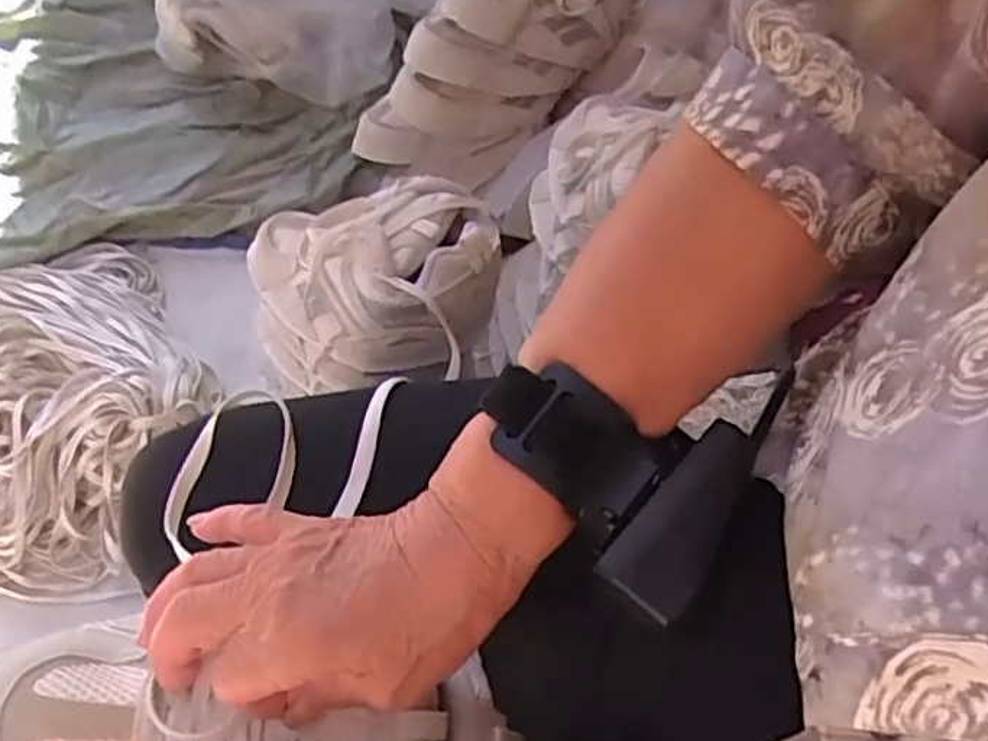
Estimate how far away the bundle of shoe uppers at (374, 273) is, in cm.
61.6
